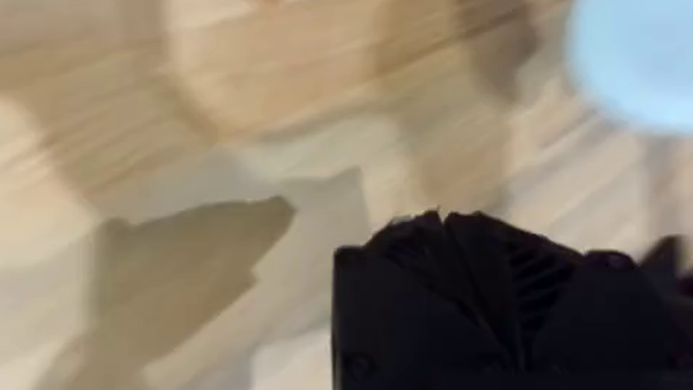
> Given the surface at (311, 269) and the surface at (397, 320), return the one closer to the camera.
The surface at (397, 320).
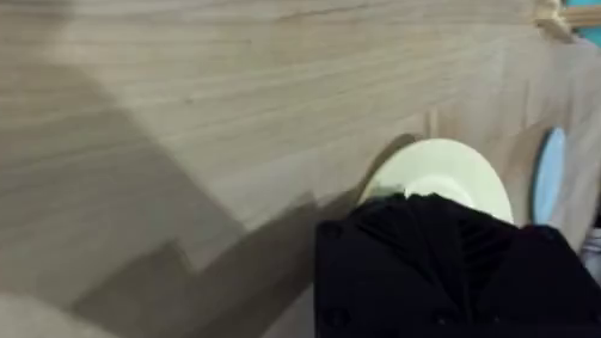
> Given the surface at (122, 116) and the surface at (367, 197), return the one closer to the camera.
The surface at (122, 116).
